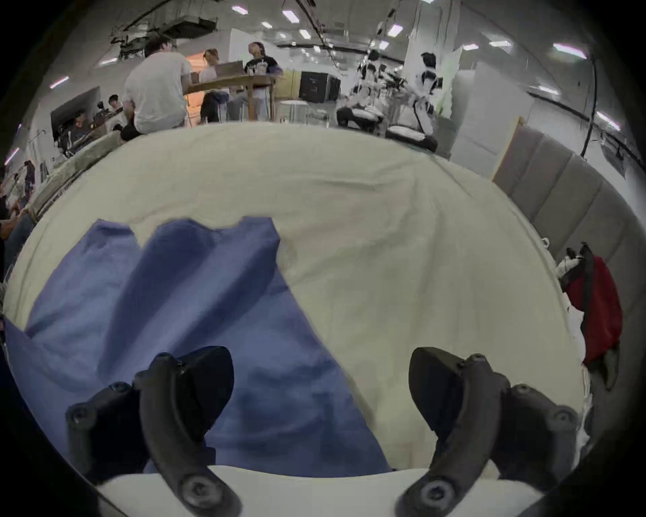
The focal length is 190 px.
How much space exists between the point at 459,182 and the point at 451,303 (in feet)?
1.518

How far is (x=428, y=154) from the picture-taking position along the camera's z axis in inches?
22.83

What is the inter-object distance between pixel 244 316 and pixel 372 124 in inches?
134.55

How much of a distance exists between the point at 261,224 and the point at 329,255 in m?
0.078

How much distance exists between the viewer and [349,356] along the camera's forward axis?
12.4 cm

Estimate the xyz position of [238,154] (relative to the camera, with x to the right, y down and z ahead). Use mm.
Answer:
(-180, -220, 342)

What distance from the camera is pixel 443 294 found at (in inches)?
6.77

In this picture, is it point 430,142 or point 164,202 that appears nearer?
point 164,202

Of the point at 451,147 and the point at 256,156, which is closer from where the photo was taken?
the point at 256,156

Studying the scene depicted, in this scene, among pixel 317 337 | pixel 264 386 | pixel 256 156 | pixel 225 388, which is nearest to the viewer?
pixel 225 388

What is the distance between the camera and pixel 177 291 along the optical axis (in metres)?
0.134

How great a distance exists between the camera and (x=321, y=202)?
0.246 meters

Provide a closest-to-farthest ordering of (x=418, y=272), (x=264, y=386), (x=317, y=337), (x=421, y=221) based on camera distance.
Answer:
(x=264, y=386) → (x=317, y=337) → (x=418, y=272) → (x=421, y=221)

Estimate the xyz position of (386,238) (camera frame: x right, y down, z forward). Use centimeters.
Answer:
(7.3, -2.3, 21.4)

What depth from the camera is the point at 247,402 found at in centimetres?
9.4

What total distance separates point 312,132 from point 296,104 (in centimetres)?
165.7

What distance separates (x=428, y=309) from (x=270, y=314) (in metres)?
0.140

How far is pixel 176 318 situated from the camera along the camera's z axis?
0.117 m

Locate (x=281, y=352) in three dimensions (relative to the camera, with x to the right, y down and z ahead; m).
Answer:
(-0.028, 0.065, 0.120)

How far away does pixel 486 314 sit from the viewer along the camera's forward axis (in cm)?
15.9

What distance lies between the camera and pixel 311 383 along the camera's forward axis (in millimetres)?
109

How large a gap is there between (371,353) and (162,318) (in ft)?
0.552

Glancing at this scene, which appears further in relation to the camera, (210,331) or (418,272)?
(418,272)
